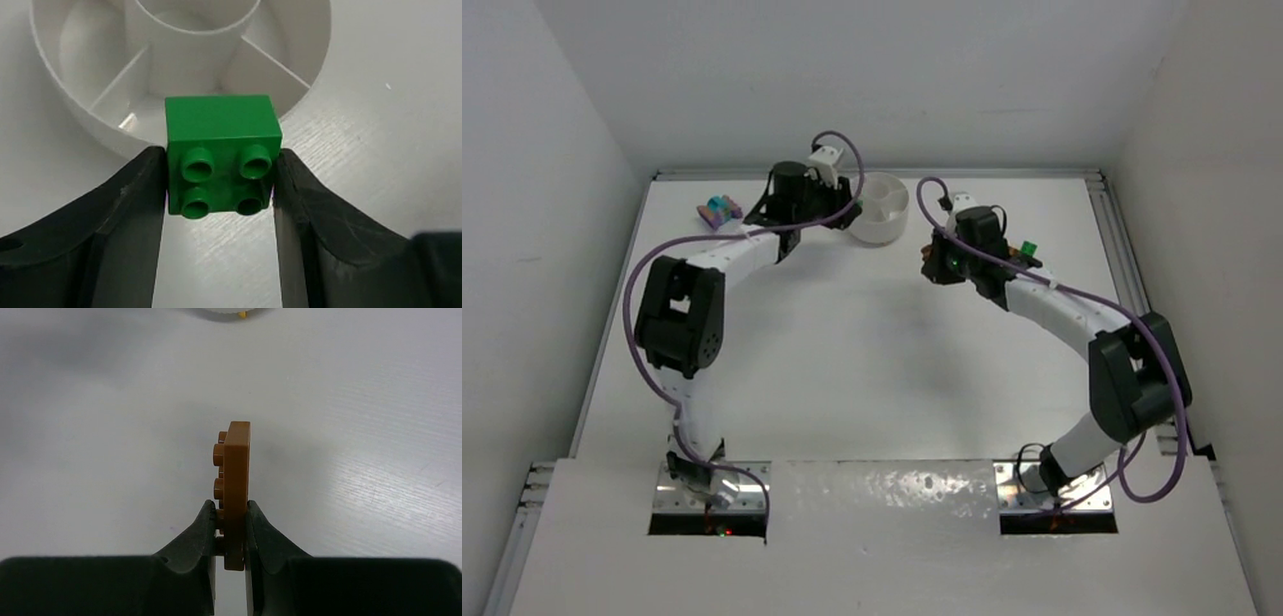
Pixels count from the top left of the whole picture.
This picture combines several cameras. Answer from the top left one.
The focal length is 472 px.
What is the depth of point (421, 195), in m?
0.323
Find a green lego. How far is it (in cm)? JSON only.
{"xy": [222, 137], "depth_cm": 12.6}
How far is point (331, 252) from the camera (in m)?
0.067
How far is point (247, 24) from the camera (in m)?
0.207
